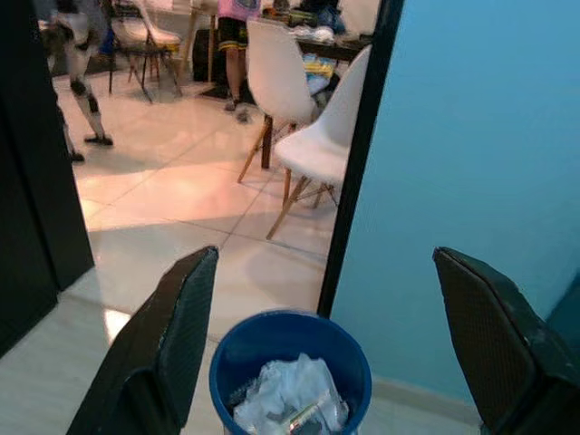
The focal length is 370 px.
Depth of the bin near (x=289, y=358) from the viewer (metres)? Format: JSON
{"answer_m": 0.851}
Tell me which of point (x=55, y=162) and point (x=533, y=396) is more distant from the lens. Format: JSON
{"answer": "point (x=55, y=162)"}
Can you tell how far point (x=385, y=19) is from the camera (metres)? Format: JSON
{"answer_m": 0.537}
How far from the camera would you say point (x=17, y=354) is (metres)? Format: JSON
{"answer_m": 0.911}
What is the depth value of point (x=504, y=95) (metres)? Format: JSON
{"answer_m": 0.543}
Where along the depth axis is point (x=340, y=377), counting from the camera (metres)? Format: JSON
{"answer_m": 0.782}
